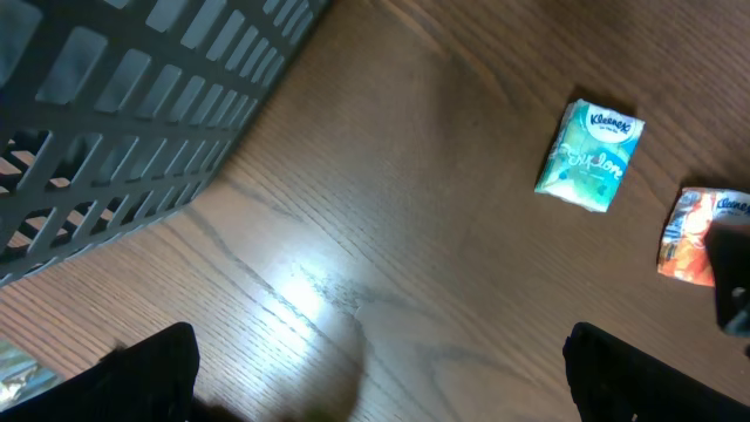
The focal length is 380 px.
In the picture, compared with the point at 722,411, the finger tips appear higher.
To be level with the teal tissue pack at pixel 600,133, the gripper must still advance 8.2 in.
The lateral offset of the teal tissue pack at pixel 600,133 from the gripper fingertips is 6.5 in to the right.
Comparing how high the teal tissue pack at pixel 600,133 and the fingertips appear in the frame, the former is higher.
